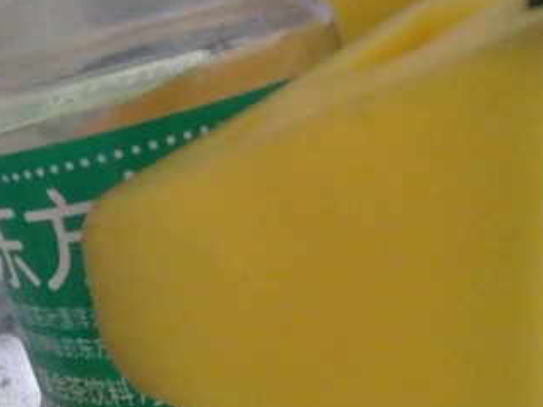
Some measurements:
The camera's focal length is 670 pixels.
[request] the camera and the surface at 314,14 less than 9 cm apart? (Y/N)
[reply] Y.
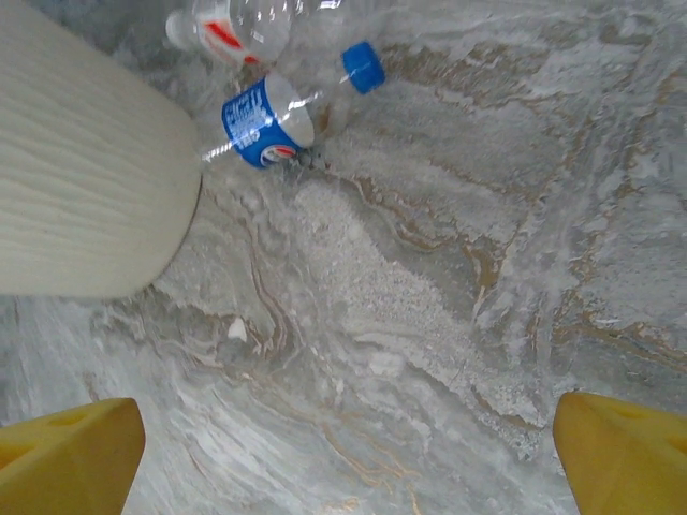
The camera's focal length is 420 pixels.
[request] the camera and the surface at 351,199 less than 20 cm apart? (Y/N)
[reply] N.
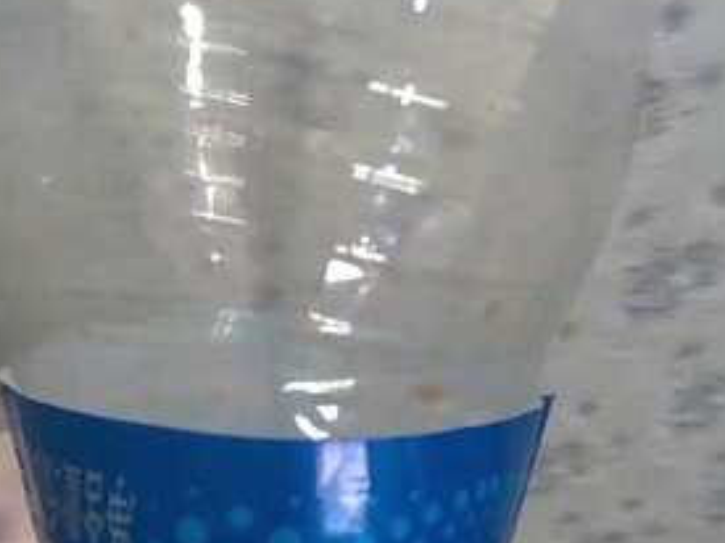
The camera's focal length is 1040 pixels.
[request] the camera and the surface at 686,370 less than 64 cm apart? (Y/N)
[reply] Y.
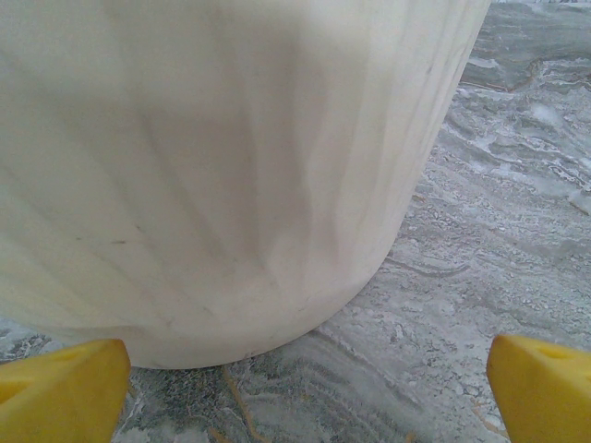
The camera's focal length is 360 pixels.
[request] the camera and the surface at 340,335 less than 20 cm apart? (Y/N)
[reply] Y.
